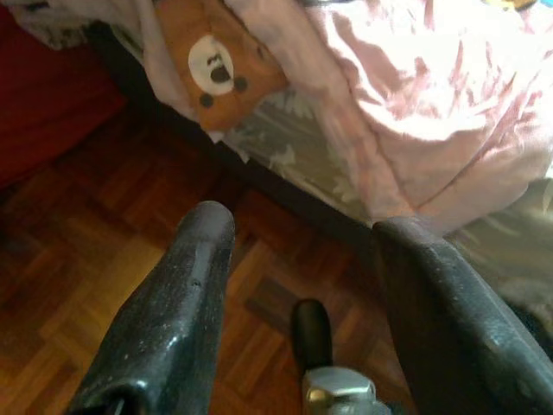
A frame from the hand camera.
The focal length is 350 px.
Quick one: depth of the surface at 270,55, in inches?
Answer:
I'd say 12.9 inches.
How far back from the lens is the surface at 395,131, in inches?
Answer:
Estimated at 12.7 inches.
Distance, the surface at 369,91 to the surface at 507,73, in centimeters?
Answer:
Around 12.6 centimeters, point to point.
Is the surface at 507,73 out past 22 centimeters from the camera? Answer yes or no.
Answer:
Yes.
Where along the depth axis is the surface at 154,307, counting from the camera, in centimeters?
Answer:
Estimated at 5.9 centimeters.
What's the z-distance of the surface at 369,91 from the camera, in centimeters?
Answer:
Somewhere near 32.0 centimeters.
